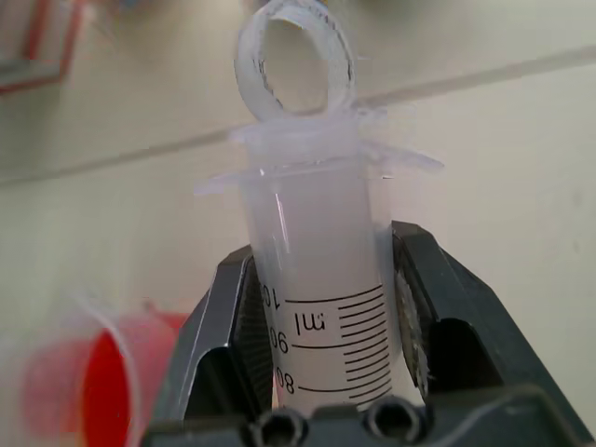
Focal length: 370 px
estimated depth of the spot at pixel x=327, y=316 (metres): 0.076
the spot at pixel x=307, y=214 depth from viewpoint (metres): 0.074
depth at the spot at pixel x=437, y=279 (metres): 0.066
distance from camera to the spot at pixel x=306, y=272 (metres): 0.076
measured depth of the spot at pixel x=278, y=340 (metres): 0.080
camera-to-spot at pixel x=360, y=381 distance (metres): 0.077
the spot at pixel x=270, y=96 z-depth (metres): 0.082
